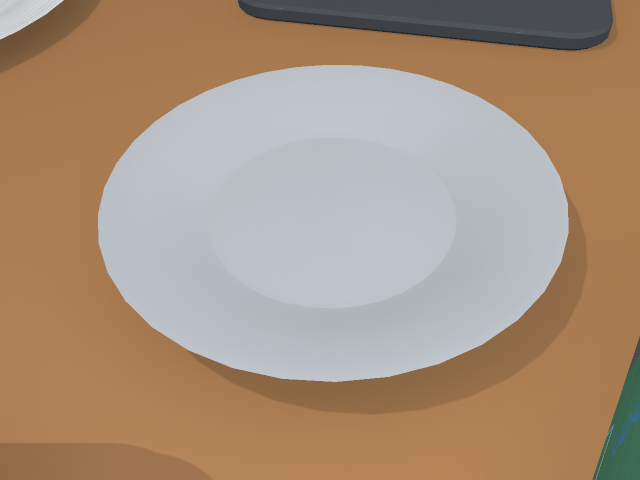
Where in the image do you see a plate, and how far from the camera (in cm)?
[333, 223], 24.0 cm

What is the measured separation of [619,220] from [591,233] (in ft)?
0.048

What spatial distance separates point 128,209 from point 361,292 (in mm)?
93

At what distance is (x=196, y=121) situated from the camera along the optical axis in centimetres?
27.1

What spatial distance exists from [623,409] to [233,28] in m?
0.292

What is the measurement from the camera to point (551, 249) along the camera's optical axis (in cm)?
20.8

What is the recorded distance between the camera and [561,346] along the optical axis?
0.664 feet

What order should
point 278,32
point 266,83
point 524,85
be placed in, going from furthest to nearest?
point 278,32 → point 524,85 → point 266,83

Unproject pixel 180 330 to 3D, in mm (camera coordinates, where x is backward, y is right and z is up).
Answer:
(-189, -43, -28)

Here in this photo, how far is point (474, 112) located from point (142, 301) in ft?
0.528

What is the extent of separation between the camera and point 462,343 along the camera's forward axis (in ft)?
0.596

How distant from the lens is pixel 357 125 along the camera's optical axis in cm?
28.0

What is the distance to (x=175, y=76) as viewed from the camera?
32.8cm

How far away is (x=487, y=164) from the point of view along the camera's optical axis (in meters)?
0.250

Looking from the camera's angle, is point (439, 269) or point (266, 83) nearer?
point (439, 269)

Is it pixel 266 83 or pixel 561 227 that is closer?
pixel 561 227

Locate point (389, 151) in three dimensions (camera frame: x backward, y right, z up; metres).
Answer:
(-0.271, 0.031, 0.039)

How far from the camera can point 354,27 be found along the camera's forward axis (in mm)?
357
